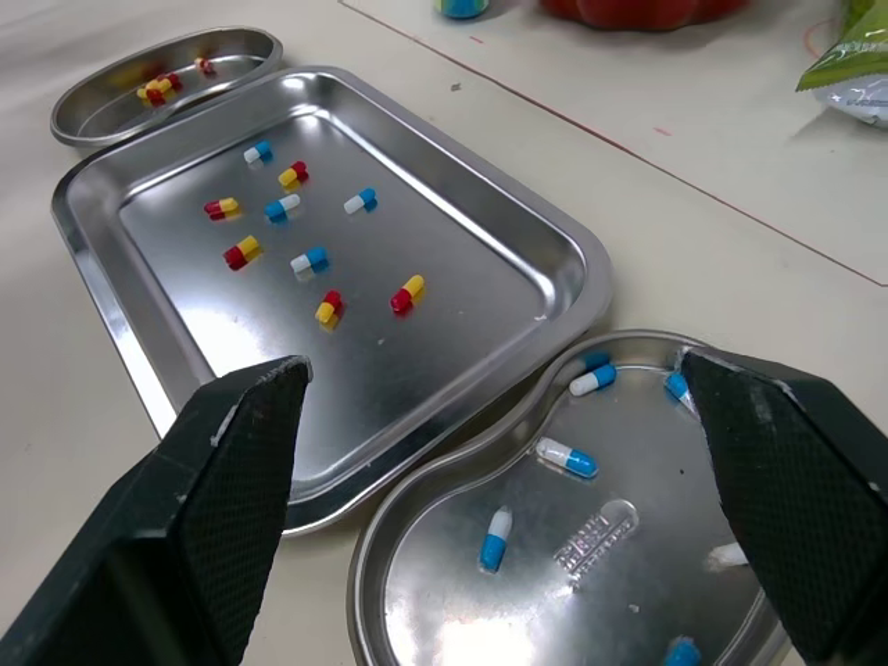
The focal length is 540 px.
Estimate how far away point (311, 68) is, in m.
0.387
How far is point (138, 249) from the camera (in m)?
0.320
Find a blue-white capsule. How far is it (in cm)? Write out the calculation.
Position in the image: (569, 458)
Edge pixels: (537, 443), (597, 471)
Apparent size = sqrt((597 - 537)^2 + (471 - 443)^2) = 66 px
True size: about 2.5 cm
Distance from the camera = focal length * true size / apparent size = 540 * 2.5 / 66 = 20.5 cm
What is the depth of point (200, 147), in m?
0.371
